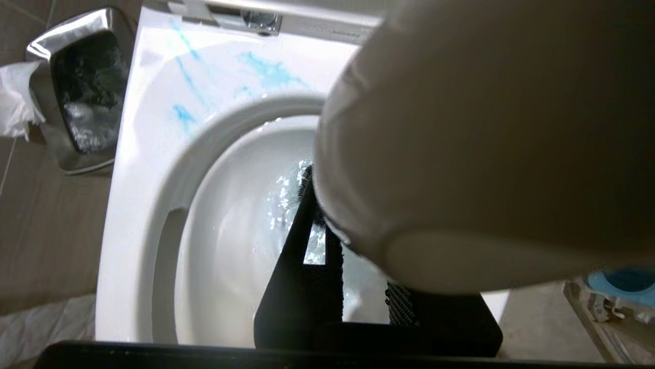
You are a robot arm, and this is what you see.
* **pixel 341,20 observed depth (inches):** 9.9
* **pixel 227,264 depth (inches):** 16.4
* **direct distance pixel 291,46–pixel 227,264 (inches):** 10.7
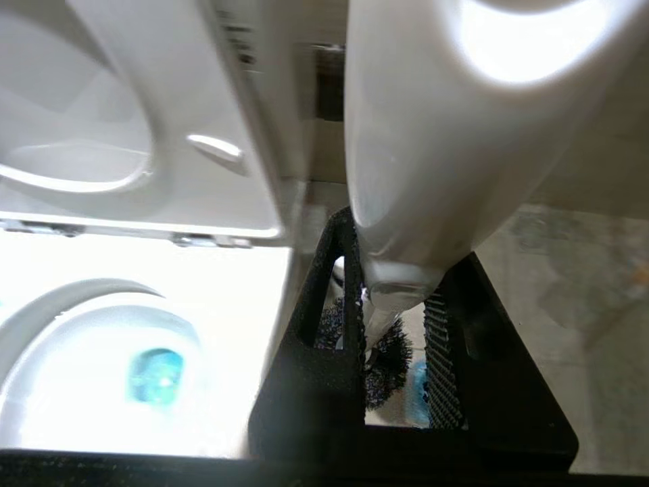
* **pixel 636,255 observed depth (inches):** 36.5
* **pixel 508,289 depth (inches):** 35.9
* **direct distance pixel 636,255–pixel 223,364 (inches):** 36.4
